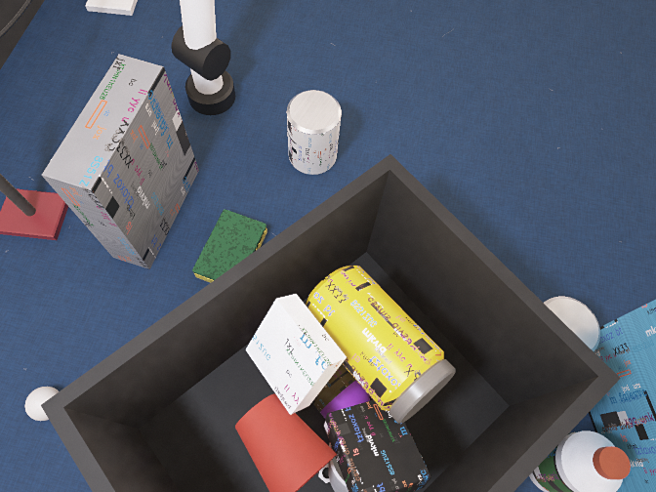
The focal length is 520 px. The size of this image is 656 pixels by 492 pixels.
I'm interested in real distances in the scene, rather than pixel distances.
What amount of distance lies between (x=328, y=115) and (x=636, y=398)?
0.495m

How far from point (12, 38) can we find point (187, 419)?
69.2 cm

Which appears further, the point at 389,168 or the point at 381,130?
the point at 381,130

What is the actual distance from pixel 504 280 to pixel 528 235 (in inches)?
11.80

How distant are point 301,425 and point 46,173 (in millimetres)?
355

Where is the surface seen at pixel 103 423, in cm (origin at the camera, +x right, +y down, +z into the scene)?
(-22.1, 17.5, 51.1)

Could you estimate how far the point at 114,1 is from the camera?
35.24 inches

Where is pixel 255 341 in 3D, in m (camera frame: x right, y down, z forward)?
(-0.071, 0.092, 0.505)

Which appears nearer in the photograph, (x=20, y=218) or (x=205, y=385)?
(x=205, y=385)

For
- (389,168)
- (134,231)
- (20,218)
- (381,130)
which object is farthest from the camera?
(381,130)

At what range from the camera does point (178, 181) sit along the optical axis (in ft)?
2.359

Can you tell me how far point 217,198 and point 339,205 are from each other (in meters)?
0.302

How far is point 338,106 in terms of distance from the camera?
27.84 inches

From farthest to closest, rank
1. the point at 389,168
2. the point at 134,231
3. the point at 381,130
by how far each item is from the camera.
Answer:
the point at 381,130, the point at 134,231, the point at 389,168

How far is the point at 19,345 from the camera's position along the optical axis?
2.190 ft

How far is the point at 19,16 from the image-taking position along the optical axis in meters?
0.652

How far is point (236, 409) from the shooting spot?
2.116 ft

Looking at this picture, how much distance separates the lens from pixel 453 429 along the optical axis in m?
0.648

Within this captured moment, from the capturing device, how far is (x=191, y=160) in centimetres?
74.4

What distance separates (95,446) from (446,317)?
414 mm

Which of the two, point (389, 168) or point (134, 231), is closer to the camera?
point (389, 168)

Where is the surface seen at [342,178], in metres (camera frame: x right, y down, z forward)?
(0.021, -0.103, 0.790)

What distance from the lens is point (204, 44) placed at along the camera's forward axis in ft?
2.339
